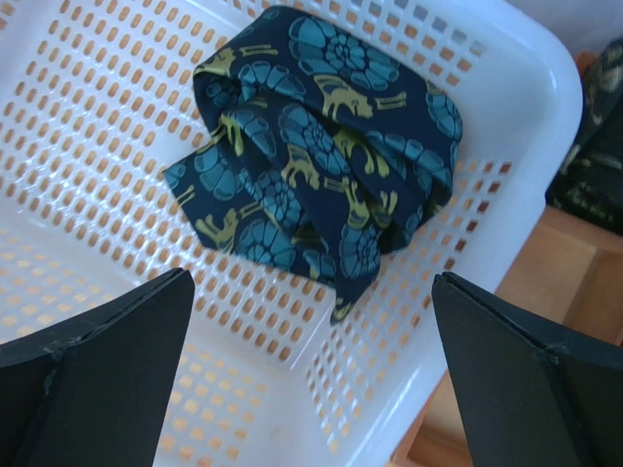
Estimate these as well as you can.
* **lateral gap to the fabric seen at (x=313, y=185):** Right by 1 mm
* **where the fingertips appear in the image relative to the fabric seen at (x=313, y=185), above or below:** Below
